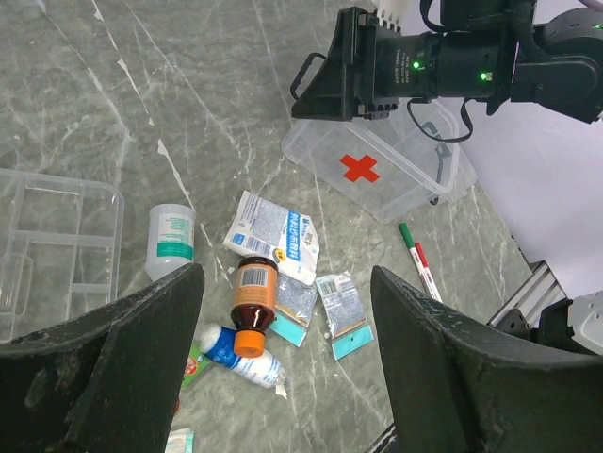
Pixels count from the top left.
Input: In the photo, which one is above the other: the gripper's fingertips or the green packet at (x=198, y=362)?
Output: The gripper's fingertips.
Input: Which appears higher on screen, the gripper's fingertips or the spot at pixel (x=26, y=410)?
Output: The gripper's fingertips.
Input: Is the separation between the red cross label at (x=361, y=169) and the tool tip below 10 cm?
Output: No.
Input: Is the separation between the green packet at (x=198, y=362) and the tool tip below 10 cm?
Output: No.
